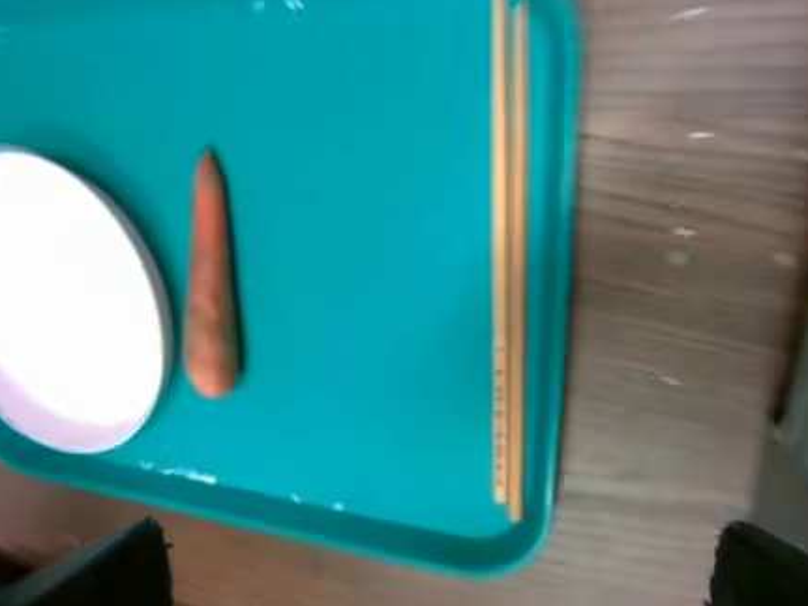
Prompt: How far ahead along the tool axis is the tray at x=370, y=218 from the TCP?
Response: 224 mm more.

Prompt: hand lined up w/ the tray to within 20 mm? (Y/N)
Response: N.

